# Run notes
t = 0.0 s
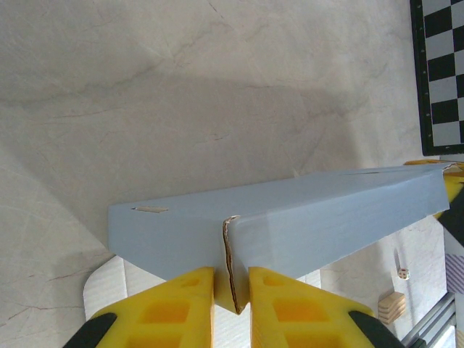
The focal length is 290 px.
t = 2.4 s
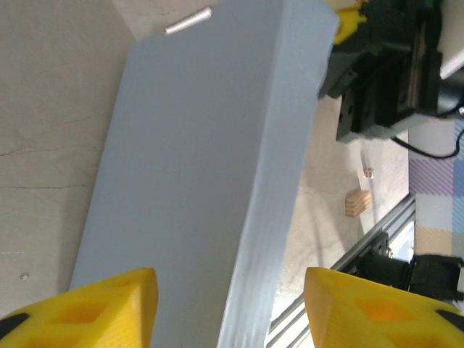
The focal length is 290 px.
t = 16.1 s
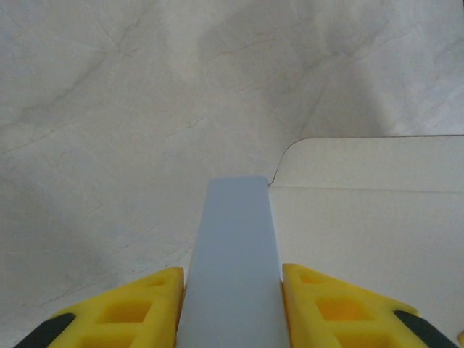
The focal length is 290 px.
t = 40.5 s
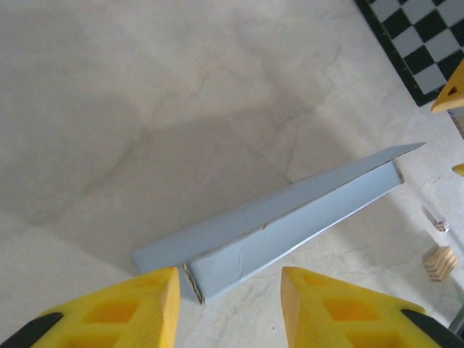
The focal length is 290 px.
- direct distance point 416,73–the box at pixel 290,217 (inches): 20.7
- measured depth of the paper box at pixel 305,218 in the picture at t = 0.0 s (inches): 4.2
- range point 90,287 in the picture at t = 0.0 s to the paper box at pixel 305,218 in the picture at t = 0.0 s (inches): 5.9
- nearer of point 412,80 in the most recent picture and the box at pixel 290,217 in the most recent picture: box at pixel 290,217 in the most recent picture
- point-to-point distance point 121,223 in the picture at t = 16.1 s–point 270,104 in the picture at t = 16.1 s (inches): 6.4
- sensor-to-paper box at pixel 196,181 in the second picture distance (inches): 4.9
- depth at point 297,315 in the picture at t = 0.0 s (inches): 2.8
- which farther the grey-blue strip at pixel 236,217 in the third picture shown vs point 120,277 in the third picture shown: point 120,277 in the third picture shown
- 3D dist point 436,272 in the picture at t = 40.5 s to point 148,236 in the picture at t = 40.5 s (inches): 16.3
